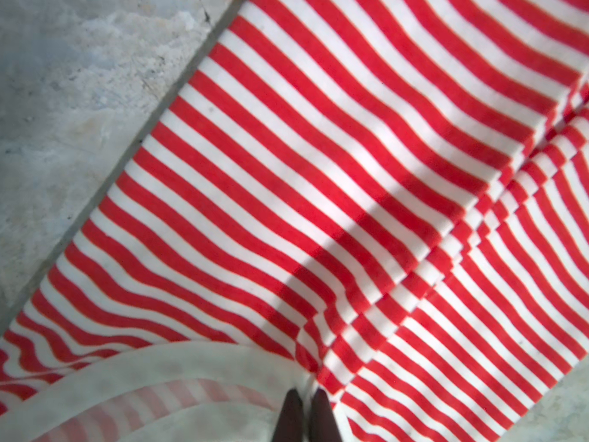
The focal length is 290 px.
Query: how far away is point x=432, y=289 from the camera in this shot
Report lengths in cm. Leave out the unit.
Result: 11.4
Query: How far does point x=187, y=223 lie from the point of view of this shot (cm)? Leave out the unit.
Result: 9.9
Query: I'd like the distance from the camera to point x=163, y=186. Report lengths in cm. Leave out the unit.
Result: 9.7
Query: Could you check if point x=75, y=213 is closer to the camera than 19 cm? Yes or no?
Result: yes
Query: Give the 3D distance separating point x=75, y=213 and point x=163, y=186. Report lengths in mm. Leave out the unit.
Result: 32
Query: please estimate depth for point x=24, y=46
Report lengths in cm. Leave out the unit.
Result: 9.0
